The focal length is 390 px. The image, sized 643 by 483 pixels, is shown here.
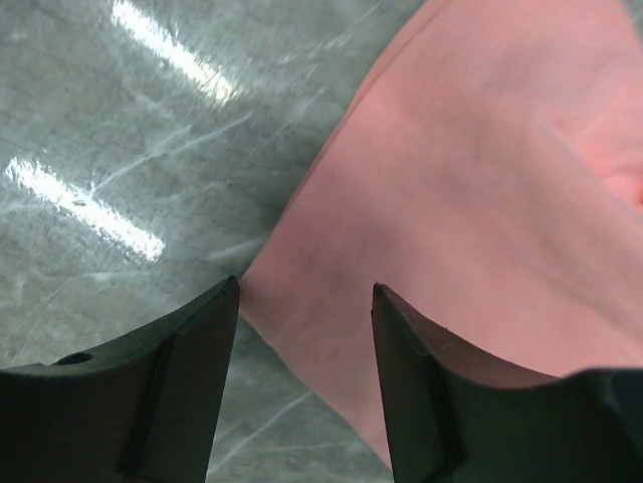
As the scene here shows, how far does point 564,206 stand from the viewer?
0.177 meters

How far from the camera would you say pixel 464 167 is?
0.542ft

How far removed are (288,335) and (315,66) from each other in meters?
0.109

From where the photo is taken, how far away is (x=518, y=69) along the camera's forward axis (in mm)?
158

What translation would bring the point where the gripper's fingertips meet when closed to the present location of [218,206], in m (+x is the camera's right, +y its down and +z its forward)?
(-0.033, -0.032, 0.001)

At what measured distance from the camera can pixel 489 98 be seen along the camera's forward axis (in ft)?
0.522

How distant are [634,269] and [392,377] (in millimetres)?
162

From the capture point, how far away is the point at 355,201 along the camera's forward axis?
16.0 centimetres

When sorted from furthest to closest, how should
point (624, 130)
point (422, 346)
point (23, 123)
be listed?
1. point (624, 130)
2. point (23, 123)
3. point (422, 346)

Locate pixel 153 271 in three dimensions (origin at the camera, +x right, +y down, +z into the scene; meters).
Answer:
(-0.065, 0.011, 0.153)

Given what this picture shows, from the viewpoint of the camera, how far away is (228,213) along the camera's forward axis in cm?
15.2

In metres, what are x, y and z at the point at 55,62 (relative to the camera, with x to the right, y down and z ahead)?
(-0.087, -0.060, 0.128)

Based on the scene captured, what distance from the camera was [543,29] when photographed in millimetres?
156

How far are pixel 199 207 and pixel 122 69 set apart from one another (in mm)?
53

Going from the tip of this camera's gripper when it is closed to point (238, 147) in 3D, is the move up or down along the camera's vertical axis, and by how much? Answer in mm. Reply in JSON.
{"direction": "up", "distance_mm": 54}

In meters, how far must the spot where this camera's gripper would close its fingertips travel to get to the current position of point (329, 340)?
0.037

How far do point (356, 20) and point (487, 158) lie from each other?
0.077m

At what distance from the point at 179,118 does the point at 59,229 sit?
60 millimetres

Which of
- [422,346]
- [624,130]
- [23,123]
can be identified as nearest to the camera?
[422,346]

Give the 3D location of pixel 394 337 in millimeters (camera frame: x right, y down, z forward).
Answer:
(20, 25, 107)

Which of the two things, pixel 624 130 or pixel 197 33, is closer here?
pixel 197 33

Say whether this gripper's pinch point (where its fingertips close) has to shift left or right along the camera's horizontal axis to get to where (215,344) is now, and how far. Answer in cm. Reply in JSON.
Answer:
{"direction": "left", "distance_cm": 2.6}

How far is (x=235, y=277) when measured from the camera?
0.488 ft

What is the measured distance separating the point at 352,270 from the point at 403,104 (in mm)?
70

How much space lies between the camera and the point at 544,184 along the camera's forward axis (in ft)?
0.568

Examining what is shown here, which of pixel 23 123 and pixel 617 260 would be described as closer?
pixel 23 123

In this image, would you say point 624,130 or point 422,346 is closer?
point 422,346
